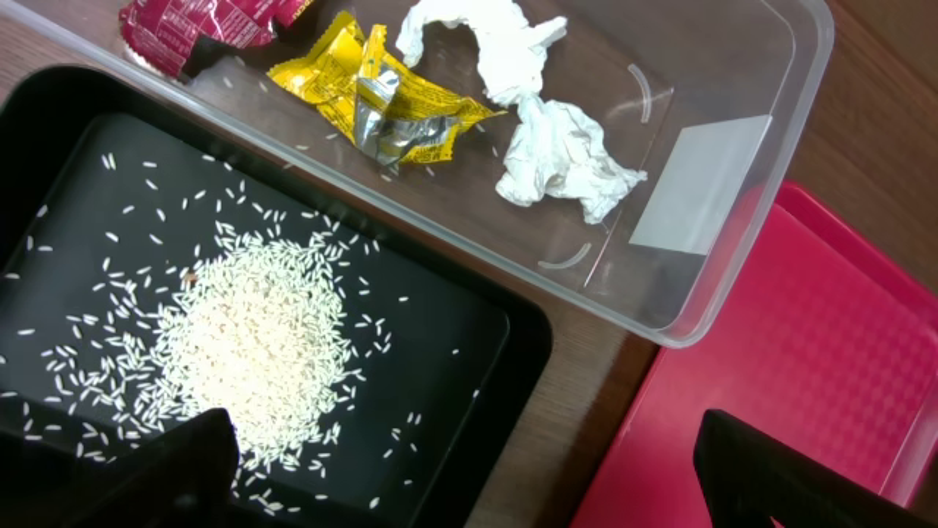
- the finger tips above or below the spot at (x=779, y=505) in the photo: above
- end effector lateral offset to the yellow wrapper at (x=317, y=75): 7.9 cm left
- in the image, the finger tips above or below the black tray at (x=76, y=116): below
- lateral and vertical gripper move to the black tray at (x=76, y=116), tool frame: 18.3 cm left, then 3.8 cm up
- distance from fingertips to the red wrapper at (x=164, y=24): 23.2 cm
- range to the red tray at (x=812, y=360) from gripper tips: 39.4 cm
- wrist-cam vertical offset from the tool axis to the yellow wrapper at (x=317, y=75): 5.3 cm up
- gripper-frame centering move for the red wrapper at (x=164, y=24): 13.9 cm left, then 7.7 cm up
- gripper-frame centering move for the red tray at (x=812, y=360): 27.3 cm right, then 16.1 cm down
